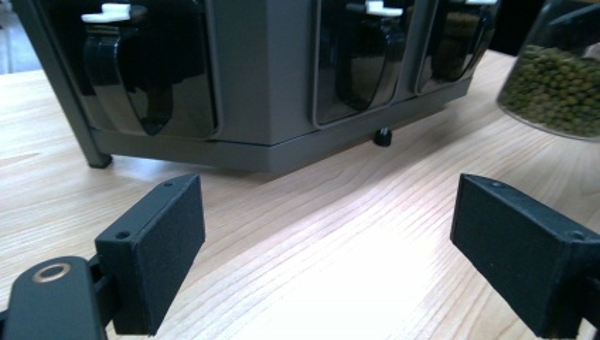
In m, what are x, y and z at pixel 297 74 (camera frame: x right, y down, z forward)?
(-0.001, -0.052, 0.168)

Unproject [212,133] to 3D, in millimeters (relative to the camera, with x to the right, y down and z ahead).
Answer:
(-49, -20, 172)

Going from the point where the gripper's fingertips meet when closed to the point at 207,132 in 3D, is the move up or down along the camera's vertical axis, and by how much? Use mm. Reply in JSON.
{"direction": "up", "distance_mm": 28}

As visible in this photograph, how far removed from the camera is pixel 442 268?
0.533 ft

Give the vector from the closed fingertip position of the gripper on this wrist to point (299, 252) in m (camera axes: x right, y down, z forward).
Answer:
(-0.010, 0.037, 0.051)

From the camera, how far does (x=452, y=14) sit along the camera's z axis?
22.0 centimetres

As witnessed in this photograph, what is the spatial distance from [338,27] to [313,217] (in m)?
0.108

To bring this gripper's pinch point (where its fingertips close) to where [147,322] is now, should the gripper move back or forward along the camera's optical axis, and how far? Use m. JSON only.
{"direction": "back", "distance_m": 0.046}

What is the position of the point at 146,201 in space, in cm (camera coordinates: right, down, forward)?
(-3.9, 0.8, 7.9)

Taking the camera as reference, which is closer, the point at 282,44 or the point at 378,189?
the point at 282,44

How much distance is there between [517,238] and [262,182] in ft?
0.519

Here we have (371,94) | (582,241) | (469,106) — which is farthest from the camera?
(469,106)

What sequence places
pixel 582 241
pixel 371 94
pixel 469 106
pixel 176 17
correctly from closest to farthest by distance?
pixel 582 241
pixel 176 17
pixel 371 94
pixel 469 106

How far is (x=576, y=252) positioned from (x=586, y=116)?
0.136m

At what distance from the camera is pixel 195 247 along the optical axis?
94 mm

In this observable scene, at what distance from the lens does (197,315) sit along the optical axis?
134 millimetres

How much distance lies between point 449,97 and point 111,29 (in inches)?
11.06

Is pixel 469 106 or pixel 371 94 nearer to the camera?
pixel 371 94

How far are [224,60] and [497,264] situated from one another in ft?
0.467

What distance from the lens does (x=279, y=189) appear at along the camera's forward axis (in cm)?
20.5

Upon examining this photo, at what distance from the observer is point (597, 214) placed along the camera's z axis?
0.205 m

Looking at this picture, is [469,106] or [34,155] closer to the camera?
[34,155]

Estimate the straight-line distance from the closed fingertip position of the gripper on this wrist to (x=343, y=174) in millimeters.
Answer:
111

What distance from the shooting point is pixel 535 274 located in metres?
0.068

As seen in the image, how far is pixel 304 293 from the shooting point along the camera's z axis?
146 mm

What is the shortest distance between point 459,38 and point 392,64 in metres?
0.092

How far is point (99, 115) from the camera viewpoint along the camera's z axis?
0.578ft
